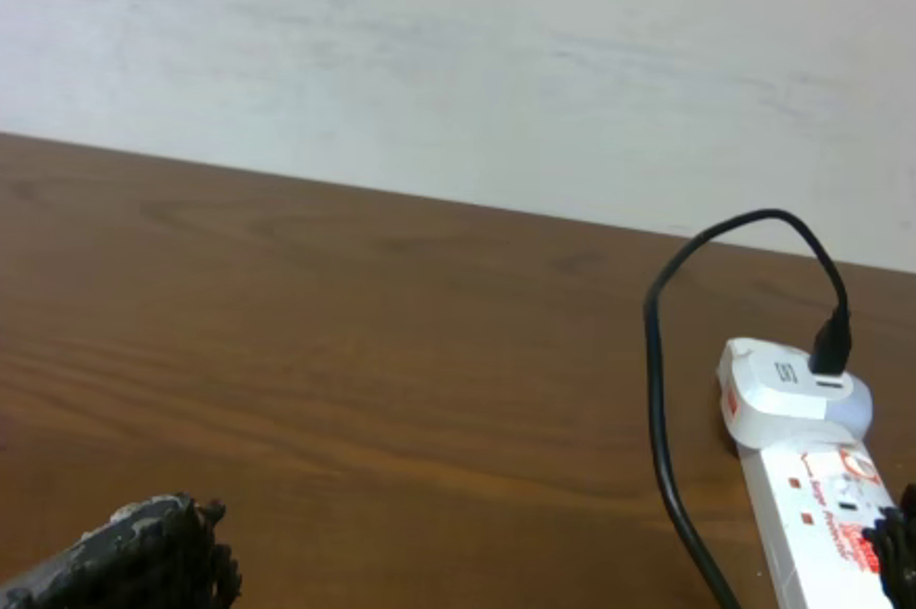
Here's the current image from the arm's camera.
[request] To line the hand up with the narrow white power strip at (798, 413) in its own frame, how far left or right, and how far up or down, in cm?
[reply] 13.2 cm right and 11.8 cm down.
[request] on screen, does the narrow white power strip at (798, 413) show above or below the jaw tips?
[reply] Above.
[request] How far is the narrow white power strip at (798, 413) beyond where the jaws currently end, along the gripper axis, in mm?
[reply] Approx. 218 mm.
